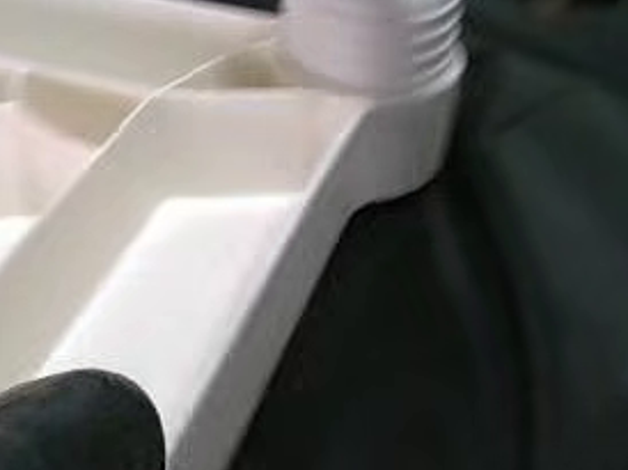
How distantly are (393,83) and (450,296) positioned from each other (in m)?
0.06

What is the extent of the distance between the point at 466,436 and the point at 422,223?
0.271ft

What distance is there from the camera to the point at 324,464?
0.21 meters

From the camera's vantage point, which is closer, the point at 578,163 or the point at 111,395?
the point at 111,395

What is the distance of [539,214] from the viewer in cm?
28.9

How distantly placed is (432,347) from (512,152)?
0.316 ft

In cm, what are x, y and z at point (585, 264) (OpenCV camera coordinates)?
(8.1, 0.9, 27.5)

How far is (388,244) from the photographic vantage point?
278 mm

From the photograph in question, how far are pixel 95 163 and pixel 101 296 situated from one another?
0.03m

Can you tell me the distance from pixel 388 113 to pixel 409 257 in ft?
0.14

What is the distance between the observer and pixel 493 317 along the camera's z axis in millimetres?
254

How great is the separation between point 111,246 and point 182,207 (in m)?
0.03

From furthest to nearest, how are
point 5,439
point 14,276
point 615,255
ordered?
point 615,255 > point 14,276 > point 5,439

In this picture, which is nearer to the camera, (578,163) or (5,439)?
(5,439)

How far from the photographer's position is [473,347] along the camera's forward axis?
24.4cm

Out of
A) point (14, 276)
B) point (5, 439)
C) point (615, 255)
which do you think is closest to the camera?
point (5, 439)

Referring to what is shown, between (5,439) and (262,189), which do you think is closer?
(5,439)

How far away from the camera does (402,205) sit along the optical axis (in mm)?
292

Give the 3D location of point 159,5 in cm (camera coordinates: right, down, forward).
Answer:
(-4.4, -6.4, 27.7)

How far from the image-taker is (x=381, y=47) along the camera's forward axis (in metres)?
0.25

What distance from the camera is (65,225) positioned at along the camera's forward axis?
224mm

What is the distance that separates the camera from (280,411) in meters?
0.22

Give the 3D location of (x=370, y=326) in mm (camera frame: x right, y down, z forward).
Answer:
(15, 25, 248)
